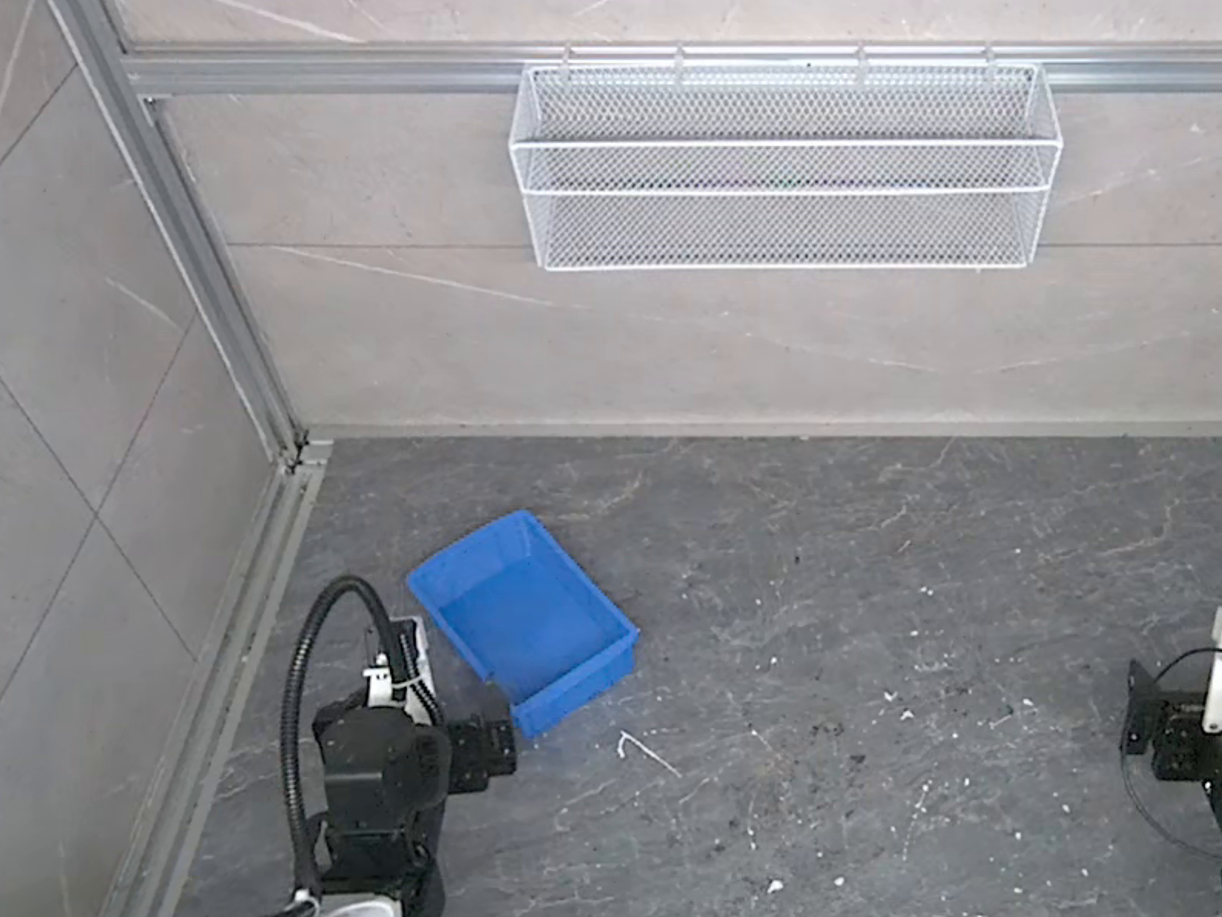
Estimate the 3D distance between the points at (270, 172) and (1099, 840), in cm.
94.3
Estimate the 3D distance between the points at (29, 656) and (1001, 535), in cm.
86.0
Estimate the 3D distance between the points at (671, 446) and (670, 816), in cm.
43.9
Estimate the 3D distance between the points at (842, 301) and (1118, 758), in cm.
52.1
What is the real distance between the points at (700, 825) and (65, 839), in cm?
51.1
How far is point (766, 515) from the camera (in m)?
1.167
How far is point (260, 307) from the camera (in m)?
1.147
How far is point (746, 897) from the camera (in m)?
0.904
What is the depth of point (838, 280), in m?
1.121
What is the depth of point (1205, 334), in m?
1.186
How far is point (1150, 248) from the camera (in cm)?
108.8
